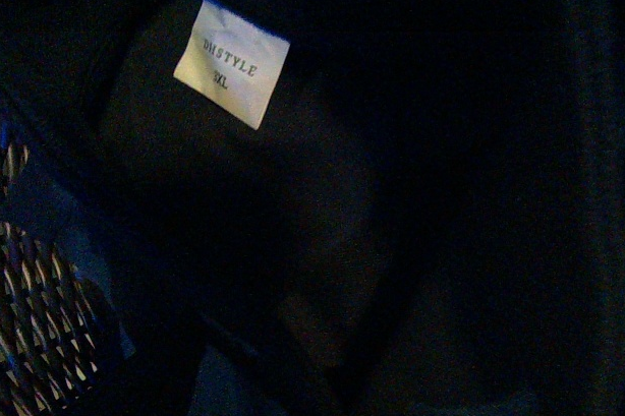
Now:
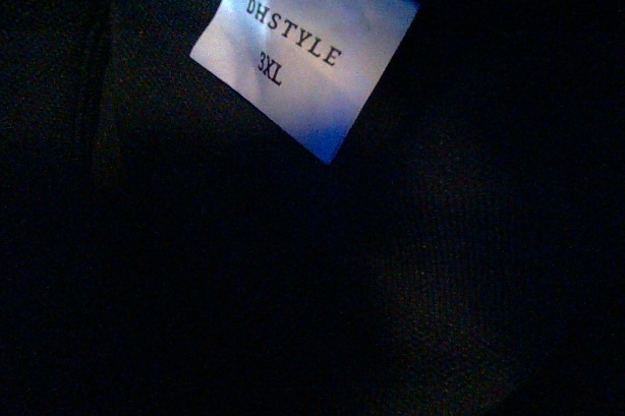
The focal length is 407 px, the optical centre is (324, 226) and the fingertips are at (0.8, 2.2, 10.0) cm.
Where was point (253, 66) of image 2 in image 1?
[211, 79]
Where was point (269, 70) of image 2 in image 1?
[219, 81]
